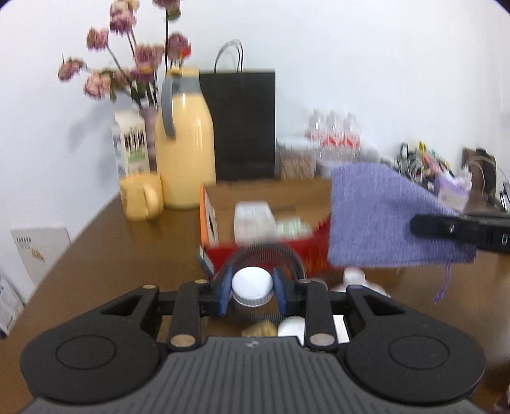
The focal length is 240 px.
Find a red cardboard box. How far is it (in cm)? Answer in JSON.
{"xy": [317, 249], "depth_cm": 27.6}
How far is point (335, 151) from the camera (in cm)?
73.4
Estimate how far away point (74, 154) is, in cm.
66.1
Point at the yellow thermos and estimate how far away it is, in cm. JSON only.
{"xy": [184, 153], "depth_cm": 48.2}
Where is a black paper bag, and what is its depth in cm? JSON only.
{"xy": [245, 124], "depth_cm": 61.6}
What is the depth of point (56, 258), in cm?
79.1
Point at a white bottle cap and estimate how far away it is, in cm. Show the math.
Location: (251, 286)
Endpoints: (252, 266), (252, 307)
Size in the image = 307 − 266 = 41 px
Actual size ≈ 2.5 cm
Distance = focal length × actual size / size in the image = 240 × 2.5 / 41 = 14.6 cm
